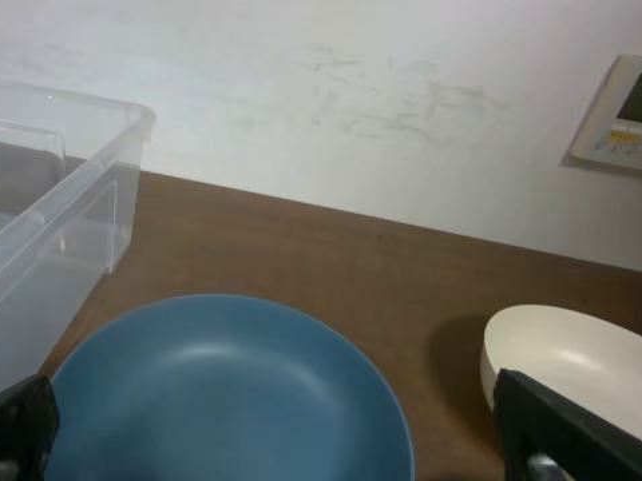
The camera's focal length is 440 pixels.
Do you need to move left to be aligned with the white bowl seen at [606, 368]? Answer in JSON. Answer: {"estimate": false}
Compute the distance along the gripper's forward axis from the finger tips to the white bowl seen at [606, 368]. In metres, please. Answer in JSON. Answer: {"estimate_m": 0.227}
